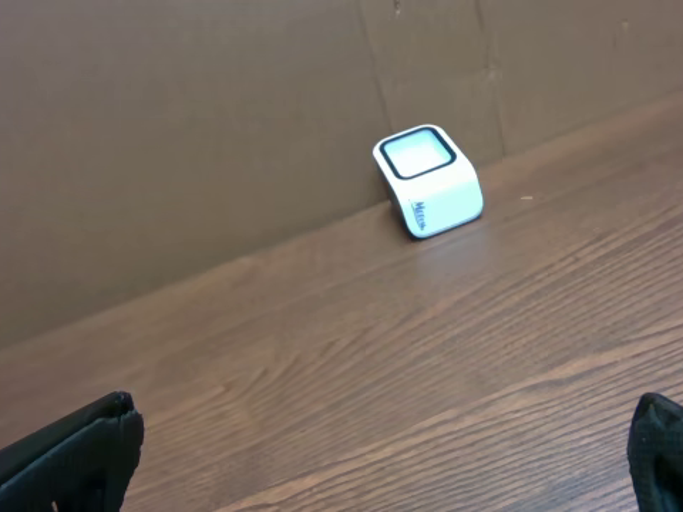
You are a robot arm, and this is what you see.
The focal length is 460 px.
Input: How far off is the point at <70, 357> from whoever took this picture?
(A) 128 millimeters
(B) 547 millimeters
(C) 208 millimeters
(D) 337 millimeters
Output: B
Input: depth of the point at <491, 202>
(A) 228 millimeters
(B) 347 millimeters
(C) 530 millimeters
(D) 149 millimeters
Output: C
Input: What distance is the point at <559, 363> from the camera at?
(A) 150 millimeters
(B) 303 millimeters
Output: B
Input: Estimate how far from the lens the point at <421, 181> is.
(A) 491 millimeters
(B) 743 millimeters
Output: A
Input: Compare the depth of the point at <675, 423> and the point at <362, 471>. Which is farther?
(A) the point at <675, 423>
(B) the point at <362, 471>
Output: B
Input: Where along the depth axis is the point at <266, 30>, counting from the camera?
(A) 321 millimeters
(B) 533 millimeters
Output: B
